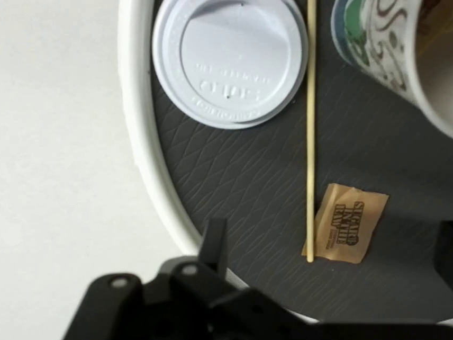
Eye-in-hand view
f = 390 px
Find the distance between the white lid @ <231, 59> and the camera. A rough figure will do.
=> 0.22 metres
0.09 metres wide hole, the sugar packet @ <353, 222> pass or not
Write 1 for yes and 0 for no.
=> 1
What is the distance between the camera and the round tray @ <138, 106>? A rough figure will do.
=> 0.23 metres
